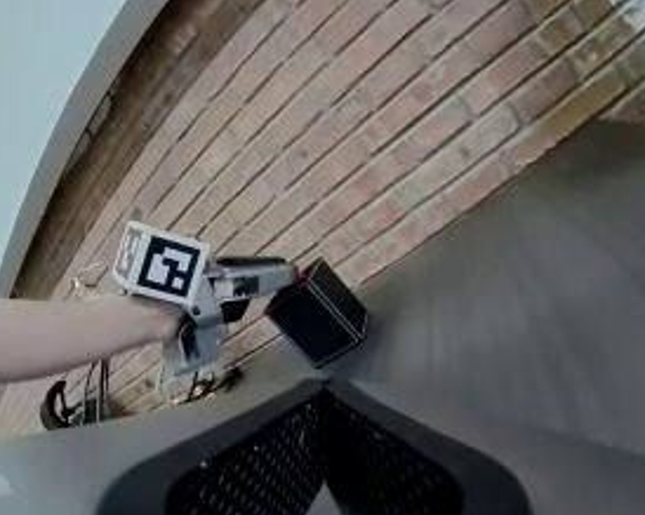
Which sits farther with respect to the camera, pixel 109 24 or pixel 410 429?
pixel 109 24

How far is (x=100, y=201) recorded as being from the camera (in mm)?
829

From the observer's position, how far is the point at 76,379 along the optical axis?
1.21 metres

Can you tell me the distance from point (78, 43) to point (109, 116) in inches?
8.38

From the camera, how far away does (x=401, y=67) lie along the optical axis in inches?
20.28

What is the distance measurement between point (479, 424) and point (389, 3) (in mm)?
582

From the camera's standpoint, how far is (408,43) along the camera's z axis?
0.50 metres

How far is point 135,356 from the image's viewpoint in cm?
102.6

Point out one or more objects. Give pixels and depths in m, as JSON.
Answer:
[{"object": "holder", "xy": [318, 313], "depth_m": 0.474}]

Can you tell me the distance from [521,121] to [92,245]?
1060 mm

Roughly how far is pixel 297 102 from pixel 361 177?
6.98 inches

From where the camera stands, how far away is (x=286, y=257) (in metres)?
0.72

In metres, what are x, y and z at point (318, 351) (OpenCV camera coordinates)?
(-0.005, 0.133, 0.496)

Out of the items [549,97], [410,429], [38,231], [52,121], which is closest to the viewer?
[410,429]

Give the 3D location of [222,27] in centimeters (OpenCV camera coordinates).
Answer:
(-19.3, -42.8, 57.0)

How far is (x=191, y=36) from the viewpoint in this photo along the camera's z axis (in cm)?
59.3

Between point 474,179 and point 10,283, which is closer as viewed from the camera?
point 474,179

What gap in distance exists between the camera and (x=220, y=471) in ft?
0.25
